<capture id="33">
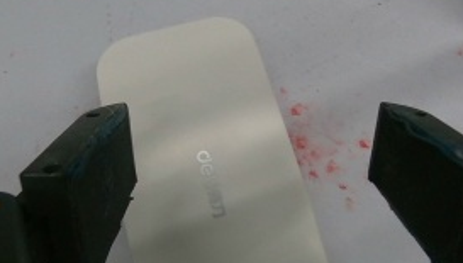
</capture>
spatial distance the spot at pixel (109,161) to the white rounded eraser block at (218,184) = 7 centimetres.
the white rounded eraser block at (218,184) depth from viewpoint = 15 centimetres.
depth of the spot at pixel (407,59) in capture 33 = 17 centimetres.
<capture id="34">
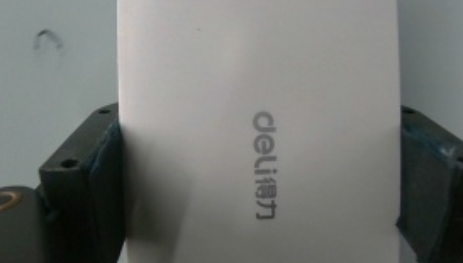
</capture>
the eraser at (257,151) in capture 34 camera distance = 9 centimetres.
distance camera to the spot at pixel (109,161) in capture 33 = 9 centimetres.
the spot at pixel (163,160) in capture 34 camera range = 9 centimetres.
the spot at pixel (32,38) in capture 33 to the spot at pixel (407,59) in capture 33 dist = 17 centimetres.
